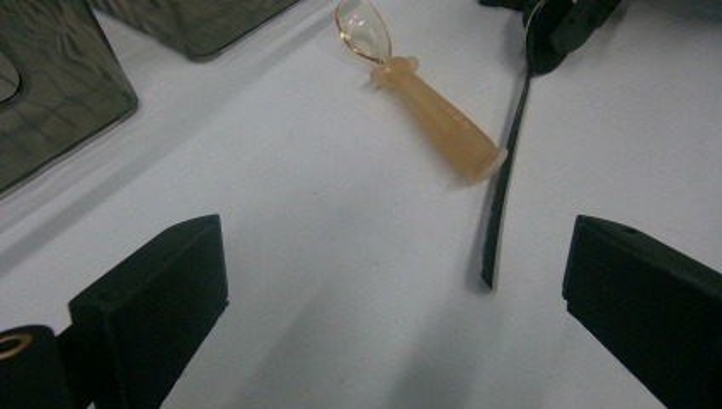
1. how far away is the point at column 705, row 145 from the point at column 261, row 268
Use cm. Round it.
Roughly 23 cm
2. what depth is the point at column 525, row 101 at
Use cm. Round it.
Roughly 20 cm
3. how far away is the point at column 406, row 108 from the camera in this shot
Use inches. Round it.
Roughly 7 in
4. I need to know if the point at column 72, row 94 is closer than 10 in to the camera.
Yes
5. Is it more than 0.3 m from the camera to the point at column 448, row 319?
No
